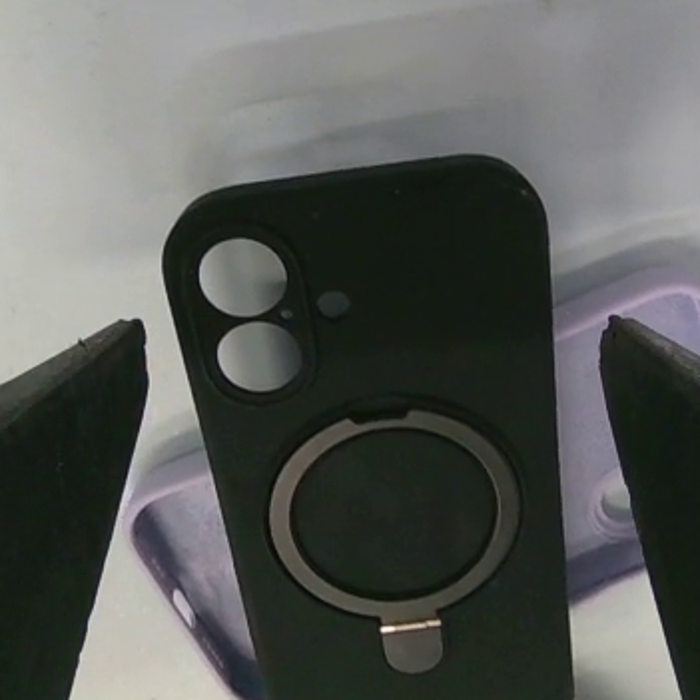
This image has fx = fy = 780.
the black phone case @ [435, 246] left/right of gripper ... Right.
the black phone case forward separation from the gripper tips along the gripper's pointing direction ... 0.015 m.
